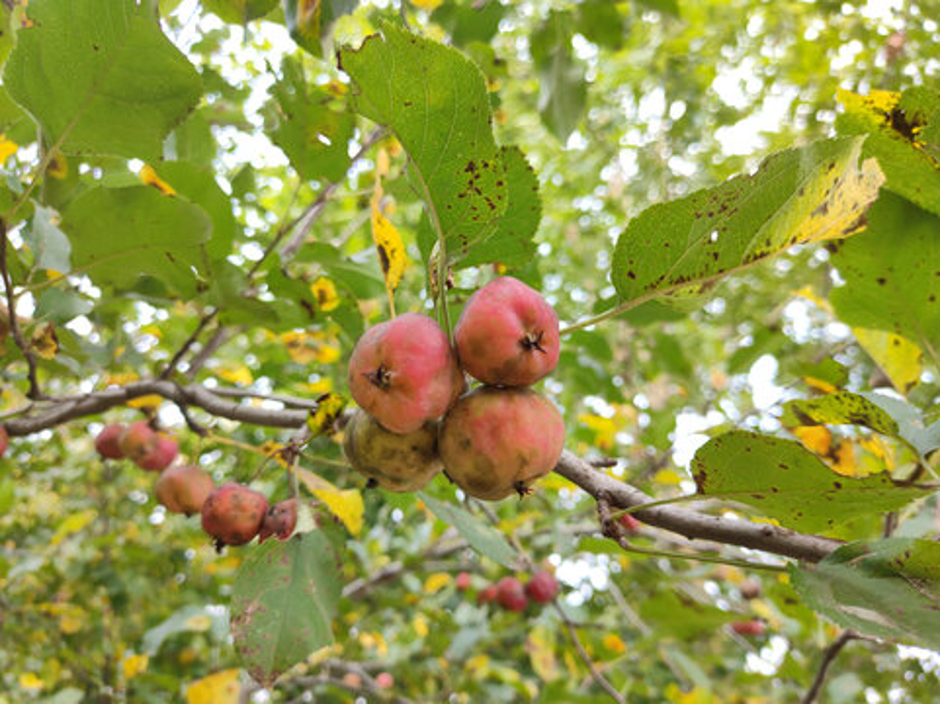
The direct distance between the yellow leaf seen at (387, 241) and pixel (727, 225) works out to 86 millimetres.
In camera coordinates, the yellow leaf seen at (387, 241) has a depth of 235 millimetres.
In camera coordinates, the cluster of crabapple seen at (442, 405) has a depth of 212 millimetres.
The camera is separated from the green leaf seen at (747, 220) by 206 millimetres.
